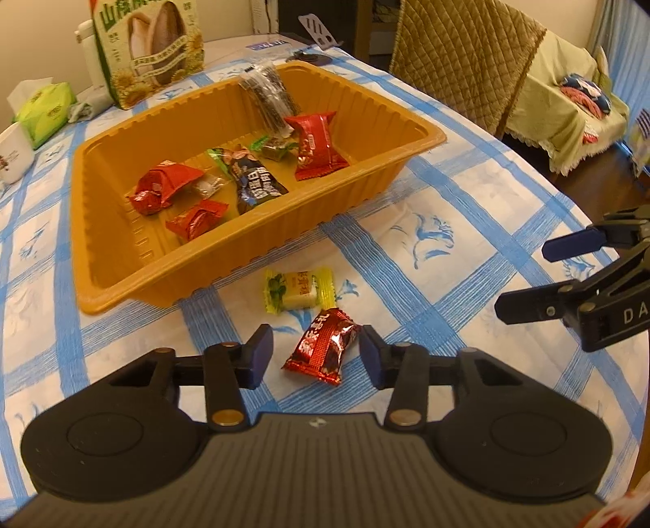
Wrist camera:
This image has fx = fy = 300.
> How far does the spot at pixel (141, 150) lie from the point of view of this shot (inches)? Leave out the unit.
10.1
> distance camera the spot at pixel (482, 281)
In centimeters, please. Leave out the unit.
20.9
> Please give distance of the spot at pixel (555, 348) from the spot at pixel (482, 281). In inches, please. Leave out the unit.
3.4
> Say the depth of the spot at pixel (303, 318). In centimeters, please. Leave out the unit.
19.2
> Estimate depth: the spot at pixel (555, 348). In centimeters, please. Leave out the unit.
17.2
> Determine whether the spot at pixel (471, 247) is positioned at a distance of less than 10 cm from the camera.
no
